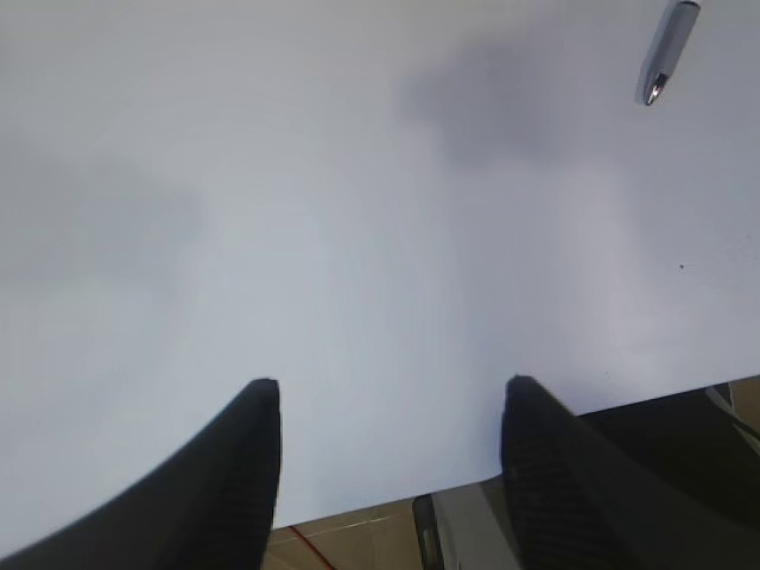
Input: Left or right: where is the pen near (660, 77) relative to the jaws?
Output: Hmm, right.
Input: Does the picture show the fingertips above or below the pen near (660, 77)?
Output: In the picture, the fingertips are below the pen near (660, 77).
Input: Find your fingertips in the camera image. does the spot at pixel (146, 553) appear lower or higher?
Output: In the camera image, the spot at pixel (146, 553) appears lower than the fingertips.
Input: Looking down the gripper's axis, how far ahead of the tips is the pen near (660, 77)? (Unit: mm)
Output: Approx. 227 mm.
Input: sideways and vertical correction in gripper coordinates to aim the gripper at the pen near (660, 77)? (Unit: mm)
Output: You'd move 145 mm right and 53 mm up.
